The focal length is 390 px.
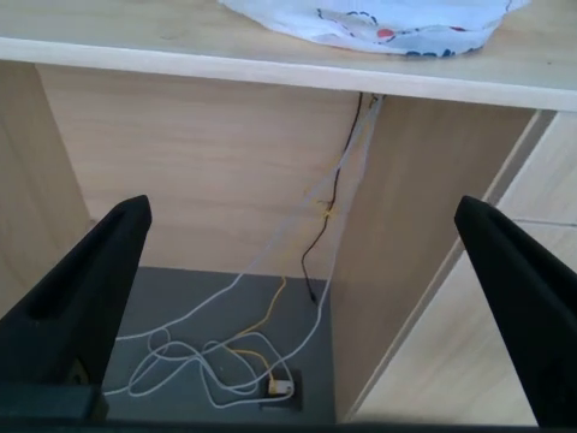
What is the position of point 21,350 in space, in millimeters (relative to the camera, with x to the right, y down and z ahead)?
(-49, 25, 71)

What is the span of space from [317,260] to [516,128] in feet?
2.84

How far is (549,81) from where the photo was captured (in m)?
0.34

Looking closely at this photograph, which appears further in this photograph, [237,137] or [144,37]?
[237,137]

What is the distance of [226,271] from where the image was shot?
1269mm

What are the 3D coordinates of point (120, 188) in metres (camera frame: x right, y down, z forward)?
(-0.443, -0.072, 1.035)

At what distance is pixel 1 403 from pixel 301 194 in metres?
0.97

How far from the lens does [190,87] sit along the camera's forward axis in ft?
2.73

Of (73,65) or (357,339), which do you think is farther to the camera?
(357,339)

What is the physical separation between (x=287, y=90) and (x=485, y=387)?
2.295ft

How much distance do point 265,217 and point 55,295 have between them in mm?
1007

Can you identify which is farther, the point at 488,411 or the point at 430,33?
the point at 488,411

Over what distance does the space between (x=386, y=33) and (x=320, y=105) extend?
524mm

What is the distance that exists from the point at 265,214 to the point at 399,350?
54.5cm

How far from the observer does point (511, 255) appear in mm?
104

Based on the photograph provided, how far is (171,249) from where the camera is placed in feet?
3.96

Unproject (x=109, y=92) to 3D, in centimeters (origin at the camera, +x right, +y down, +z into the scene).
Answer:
(-38.1, -26.4, 84.0)

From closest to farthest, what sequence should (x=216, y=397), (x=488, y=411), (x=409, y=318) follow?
(x=409, y=318) → (x=488, y=411) → (x=216, y=397)

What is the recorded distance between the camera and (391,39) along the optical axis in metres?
0.33

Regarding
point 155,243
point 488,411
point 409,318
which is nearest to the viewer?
point 409,318

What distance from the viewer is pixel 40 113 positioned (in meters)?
0.84

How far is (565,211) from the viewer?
453mm

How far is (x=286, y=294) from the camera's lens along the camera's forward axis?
1229mm
